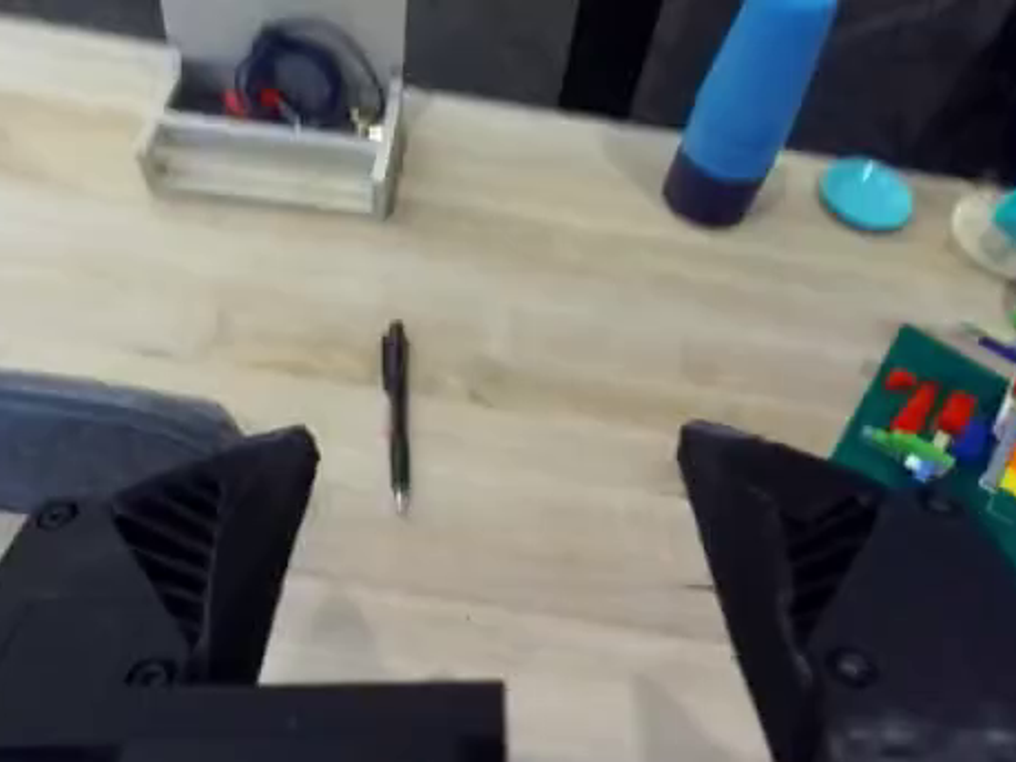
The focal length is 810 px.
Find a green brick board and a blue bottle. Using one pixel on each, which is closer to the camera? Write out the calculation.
Green brick board: at (1001, 501), depth ≈ 48.2 cm
Blue bottle: at (749, 100), depth ≈ 56.3 cm
Compare the depths: 48.2 < 56.3
Closer: green brick board
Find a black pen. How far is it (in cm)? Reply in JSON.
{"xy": [397, 415], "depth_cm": 53.3}
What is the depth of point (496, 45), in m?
2.04
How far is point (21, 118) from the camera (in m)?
0.65
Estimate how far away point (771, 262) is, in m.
0.65
